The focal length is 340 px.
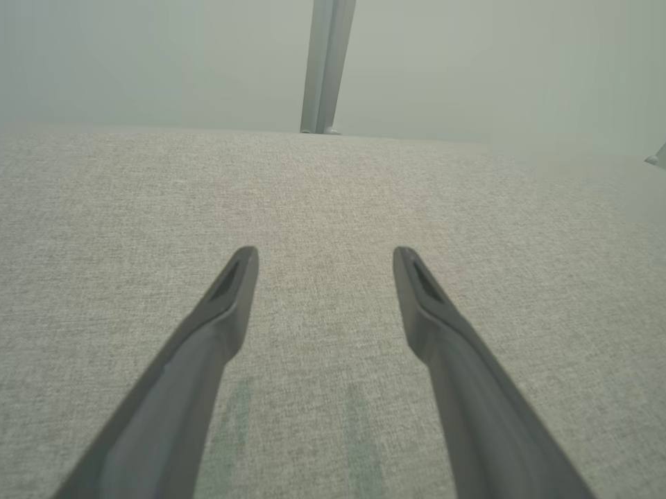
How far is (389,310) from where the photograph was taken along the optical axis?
0.174 metres

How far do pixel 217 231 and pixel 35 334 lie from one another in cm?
9.5

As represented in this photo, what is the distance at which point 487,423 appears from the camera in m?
0.064

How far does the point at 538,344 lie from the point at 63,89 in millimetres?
651

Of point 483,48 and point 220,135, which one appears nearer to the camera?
point 220,135

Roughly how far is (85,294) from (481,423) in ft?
0.532

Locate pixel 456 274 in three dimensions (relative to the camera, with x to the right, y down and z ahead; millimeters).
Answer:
(73, 15, 205)

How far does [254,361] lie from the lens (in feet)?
0.463

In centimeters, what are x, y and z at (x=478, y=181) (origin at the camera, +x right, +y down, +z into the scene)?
(12.9, -6.0, 30.4)

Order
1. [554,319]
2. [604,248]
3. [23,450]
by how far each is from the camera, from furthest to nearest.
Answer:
1. [604,248]
2. [554,319]
3. [23,450]

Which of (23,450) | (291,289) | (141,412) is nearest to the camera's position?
(141,412)

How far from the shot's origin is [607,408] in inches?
6.45

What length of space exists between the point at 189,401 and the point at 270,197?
0.175 metres

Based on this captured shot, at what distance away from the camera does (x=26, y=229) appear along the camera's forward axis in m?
0.167

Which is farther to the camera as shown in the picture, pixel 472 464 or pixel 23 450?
pixel 23 450

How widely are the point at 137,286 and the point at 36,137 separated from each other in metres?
0.185

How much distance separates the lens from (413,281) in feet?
0.314

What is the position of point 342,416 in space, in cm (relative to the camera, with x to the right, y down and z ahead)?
(0.4, 6.5, 13.3)

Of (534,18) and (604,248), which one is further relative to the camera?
(534,18)

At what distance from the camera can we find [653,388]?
177mm

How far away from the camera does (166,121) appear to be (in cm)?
54.0

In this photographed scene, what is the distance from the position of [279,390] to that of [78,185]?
0.596 feet

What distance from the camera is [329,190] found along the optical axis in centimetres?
24.6
